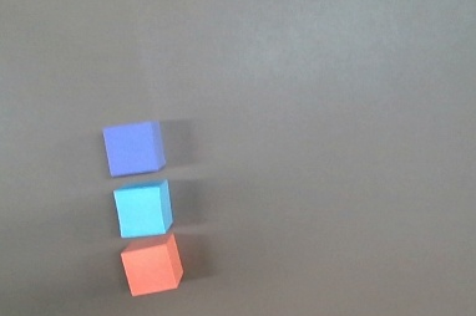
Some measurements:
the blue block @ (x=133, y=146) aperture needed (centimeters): 7.0
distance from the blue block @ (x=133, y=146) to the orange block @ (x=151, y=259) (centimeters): 14.7
